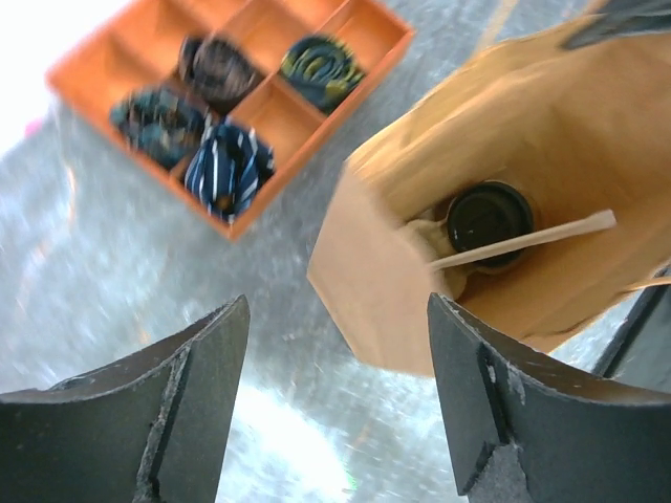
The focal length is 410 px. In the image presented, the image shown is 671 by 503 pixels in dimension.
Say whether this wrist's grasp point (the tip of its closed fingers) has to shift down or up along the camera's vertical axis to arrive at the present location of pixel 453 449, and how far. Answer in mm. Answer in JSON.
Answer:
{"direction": "down", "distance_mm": 36}

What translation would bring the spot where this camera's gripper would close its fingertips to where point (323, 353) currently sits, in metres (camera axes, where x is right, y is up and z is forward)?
(-0.019, -0.098, 0.328)

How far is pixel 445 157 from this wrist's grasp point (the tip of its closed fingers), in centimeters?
24.4

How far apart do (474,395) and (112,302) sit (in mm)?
458

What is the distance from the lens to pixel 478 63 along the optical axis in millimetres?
229

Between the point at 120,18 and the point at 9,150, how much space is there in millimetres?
196

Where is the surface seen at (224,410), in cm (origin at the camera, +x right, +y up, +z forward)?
(-3.3, -4.5, 11.7)

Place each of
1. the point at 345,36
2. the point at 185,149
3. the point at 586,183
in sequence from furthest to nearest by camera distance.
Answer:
1. the point at 345,36
2. the point at 185,149
3. the point at 586,183

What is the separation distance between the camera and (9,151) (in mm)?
464

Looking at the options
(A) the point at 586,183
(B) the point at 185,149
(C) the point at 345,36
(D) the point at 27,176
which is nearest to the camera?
(A) the point at 586,183

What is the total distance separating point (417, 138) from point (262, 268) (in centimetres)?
28.2

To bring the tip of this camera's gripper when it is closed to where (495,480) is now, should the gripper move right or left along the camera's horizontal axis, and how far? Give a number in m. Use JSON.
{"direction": "right", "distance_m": 0.033}

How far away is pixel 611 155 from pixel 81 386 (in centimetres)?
40.5

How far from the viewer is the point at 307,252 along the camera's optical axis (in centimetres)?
49.6

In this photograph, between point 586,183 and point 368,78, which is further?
point 368,78

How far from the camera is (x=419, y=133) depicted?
0.252 metres

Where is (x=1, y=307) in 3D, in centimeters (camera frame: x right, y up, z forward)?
(-36.4, -5.9, 43.5)

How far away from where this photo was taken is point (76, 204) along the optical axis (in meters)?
0.465

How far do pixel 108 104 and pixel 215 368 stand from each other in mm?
496

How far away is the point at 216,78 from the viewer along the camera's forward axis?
44.4cm

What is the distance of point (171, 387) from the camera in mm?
82

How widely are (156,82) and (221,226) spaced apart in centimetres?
20.3

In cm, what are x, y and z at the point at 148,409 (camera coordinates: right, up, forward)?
(-3.4, -2.8, 7.2)

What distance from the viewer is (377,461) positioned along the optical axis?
0.466 metres

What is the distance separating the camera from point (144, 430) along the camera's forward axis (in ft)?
0.231

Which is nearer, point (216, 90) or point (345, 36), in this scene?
point (216, 90)

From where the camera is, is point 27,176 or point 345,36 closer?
point 27,176
